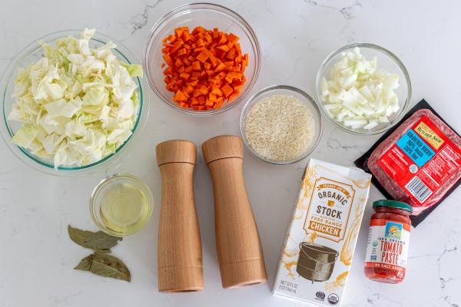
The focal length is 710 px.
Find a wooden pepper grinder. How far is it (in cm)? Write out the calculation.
Position in the image: (233, 215)
Edge pixels: (220, 136), (245, 284)
Apparent size = √((245 - 220)² + (284 - 136)²) = 150 px
True size ≈ 20.5 cm
Distance from the camera = focal length · true size / apparent size = 710 · 20.5 / 150 = 97.0 cm
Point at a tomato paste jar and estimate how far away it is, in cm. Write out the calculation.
Position in the image: (388, 241)
Edge pixels: (383, 282), (393, 200)
Apparent size = √((393 - 383)² + (282 - 200)²) = 83 px
True size ≈ 11.4 cm
Distance from the camera = focal length · true size / apparent size = 710 · 11.4 / 83 = 97.5 cm
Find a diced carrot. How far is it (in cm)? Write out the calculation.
Position in the image: (206, 74)
Edge pixels: (164, 38), (238, 93)
Apparent size = √((238 - 164)² + (93 - 38)²) = 92 px
True size ≈ 13.3 cm
Distance from the camera = focal length · true size / apparent size = 710 · 13.3 / 92 = 102.6 cm
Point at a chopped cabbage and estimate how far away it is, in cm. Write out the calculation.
Position in the image: (75, 102)
Edge pixels: (31, 151), (115, 57)
Apparent size = √((115 - 31)² + (151 - 57)²) = 126 px
True size ≈ 16.8 cm
Distance from the camera = focal length · true size / apparent size = 710 · 16.8 / 126 = 94.7 cm
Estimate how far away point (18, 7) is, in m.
1.095
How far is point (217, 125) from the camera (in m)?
1.075
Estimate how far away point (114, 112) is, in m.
0.962
